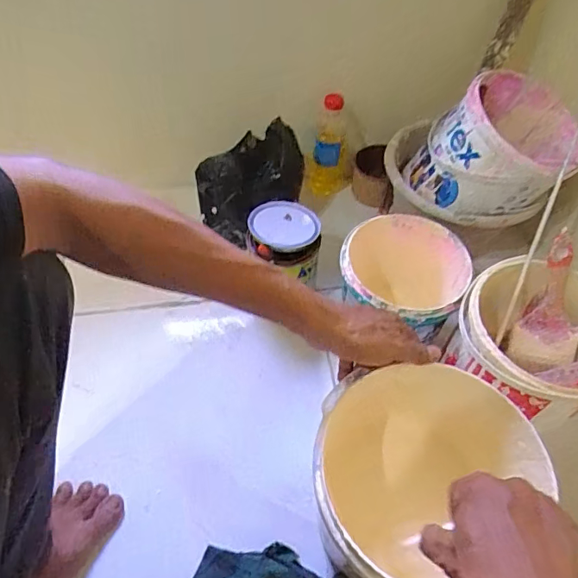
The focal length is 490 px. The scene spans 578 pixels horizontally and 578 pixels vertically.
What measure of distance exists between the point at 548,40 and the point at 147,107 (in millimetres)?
614

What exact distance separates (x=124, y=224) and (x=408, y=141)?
0.564 metres

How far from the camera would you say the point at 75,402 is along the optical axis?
0.659m

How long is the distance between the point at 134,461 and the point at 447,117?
62.6 cm

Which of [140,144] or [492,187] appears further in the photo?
[140,144]

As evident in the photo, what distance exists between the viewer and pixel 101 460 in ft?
2.009

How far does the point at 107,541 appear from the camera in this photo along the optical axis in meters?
0.551

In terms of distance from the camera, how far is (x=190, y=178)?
2.868 feet

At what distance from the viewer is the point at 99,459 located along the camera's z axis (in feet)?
2.012

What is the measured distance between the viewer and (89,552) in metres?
0.540

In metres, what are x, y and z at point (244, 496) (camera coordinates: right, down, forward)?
(-0.055, 0.255, 0.596)

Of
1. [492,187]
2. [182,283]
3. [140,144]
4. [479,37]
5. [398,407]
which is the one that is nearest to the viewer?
[182,283]

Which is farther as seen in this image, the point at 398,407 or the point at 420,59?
the point at 420,59

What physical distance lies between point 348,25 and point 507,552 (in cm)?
60.0

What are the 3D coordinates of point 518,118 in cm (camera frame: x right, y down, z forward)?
(34.5, -25.6, 73.0)

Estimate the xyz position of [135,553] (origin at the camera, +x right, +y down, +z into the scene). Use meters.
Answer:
(-0.175, 0.302, 0.555)

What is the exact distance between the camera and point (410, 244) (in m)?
0.696

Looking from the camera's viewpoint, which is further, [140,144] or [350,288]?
[140,144]

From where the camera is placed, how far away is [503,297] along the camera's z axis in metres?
0.682

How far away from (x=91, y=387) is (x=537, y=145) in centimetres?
74.3

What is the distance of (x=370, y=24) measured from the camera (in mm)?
636

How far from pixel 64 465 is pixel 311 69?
24.50 inches

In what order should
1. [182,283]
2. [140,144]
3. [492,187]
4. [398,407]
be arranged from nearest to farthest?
1. [182,283]
2. [398,407]
3. [492,187]
4. [140,144]
